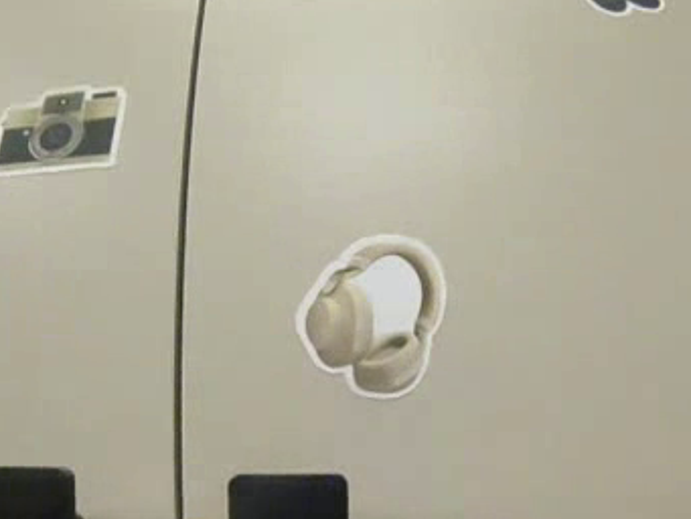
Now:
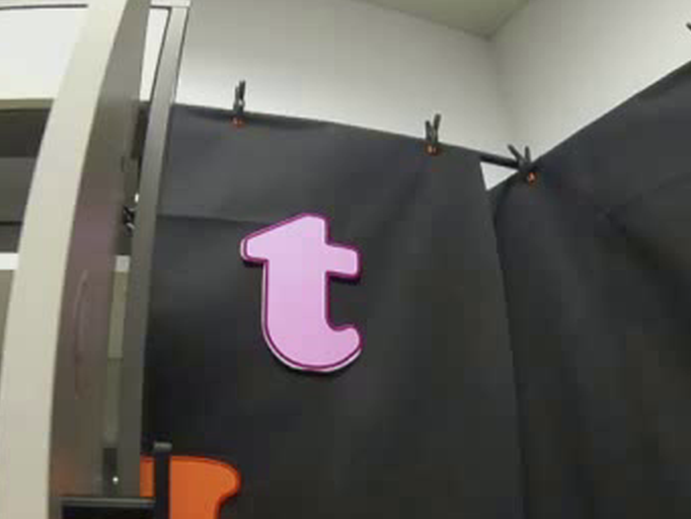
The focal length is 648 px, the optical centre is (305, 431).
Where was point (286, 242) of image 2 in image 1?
hidden
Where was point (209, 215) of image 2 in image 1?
hidden
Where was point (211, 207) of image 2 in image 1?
hidden
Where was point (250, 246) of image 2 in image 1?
hidden
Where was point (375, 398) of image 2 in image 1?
out of view
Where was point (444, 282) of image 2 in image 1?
out of view
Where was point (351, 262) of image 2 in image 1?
out of view
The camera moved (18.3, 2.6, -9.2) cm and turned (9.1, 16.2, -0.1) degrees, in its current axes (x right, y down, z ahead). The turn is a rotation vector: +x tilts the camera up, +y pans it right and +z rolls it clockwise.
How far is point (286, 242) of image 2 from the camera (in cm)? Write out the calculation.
In image 1: hidden, so can't triangulate
Estimated depth ≈ 110.2 cm
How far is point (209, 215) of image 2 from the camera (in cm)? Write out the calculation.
In image 1: hidden, so can't triangulate
Estimated depth ≈ 107.6 cm
